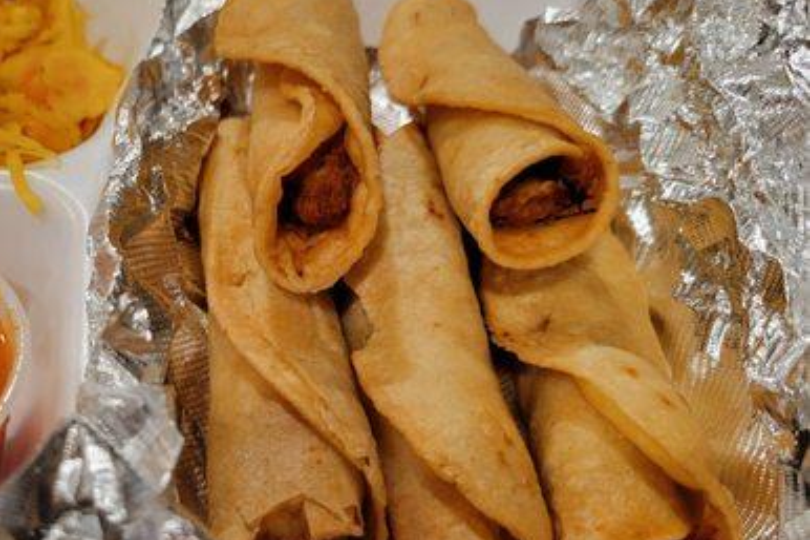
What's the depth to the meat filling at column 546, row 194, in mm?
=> 289
